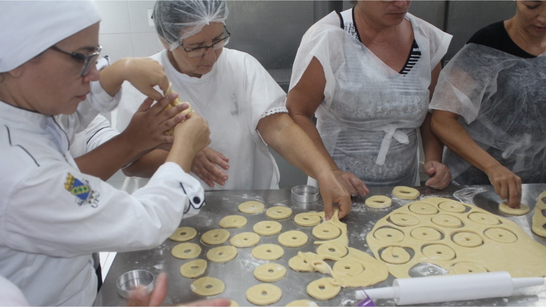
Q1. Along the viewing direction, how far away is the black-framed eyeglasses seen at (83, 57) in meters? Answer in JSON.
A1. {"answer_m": 1.12}

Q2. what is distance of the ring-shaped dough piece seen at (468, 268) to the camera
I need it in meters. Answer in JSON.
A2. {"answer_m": 1.39}

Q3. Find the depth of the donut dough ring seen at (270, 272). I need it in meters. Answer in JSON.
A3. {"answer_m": 1.38}

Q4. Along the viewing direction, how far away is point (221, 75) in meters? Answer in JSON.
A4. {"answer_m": 1.86}

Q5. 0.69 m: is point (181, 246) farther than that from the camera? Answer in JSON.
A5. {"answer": true}

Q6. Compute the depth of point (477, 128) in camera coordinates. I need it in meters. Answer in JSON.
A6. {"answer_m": 1.97}

